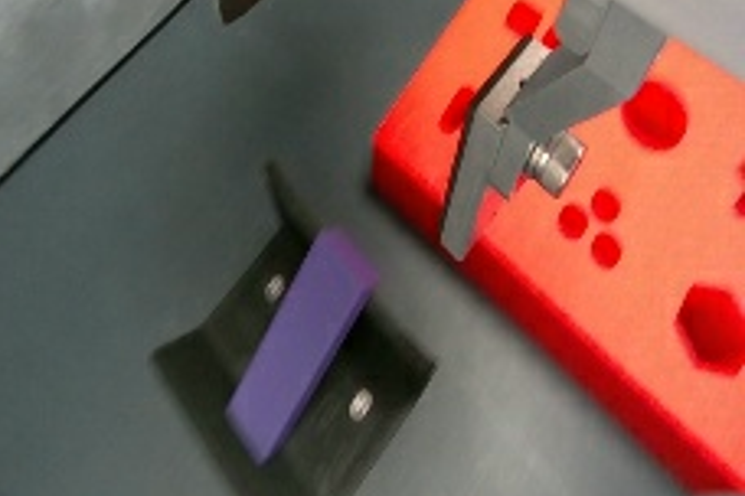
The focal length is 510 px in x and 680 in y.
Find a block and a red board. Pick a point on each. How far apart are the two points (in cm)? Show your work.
Block: pixel (334, 285), depth ≈ 25.5 cm
Red board: pixel (632, 282), depth ≈ 26.9 cm
Offset in the image plane ≈ 15.9 cm
Depth offset = 26.9 − 25.5 = 1.4 cm
Distance = √(offset in the image plane² + depth offset²) = √(15.9² + 1.4²) = 16.0 cm
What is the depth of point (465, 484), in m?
0.291
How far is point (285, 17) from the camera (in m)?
0.403
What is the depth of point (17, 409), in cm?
32.6
